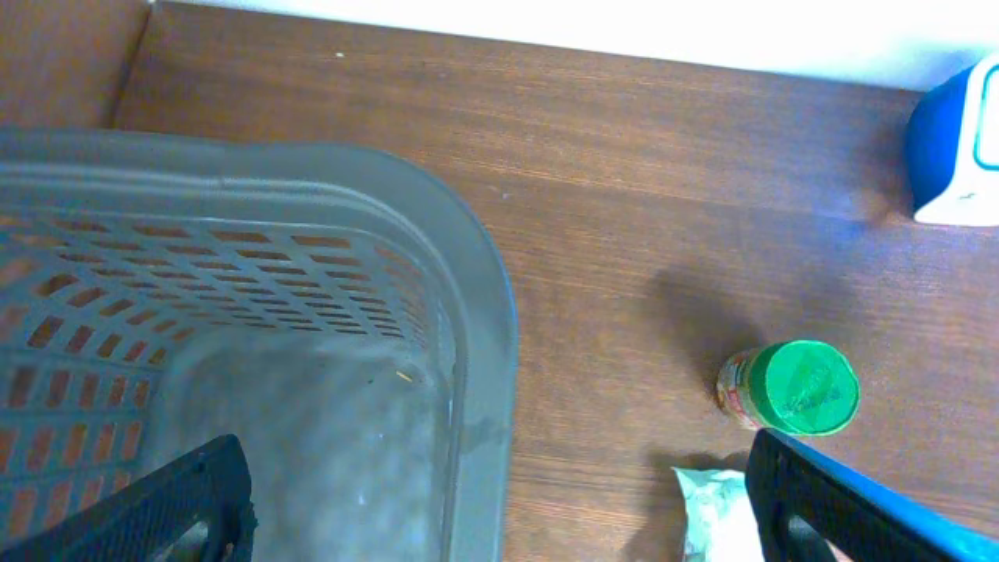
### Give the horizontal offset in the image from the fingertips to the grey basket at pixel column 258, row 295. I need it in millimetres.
left 154 millimetres

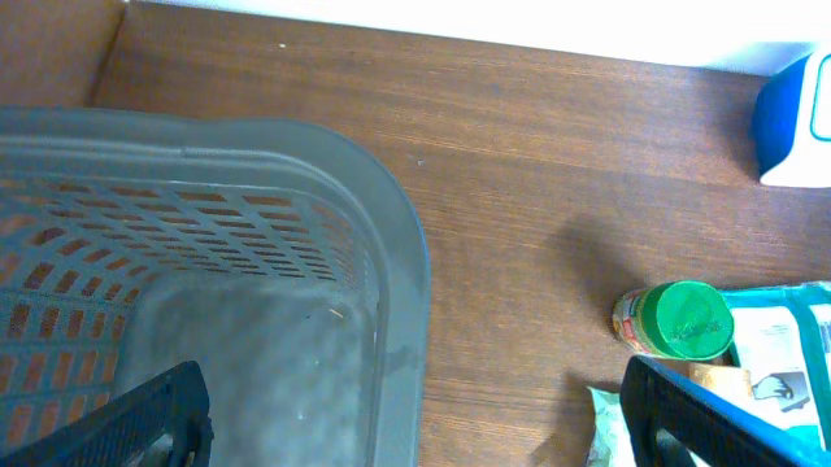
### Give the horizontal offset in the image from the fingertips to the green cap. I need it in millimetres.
right 227 millimetres

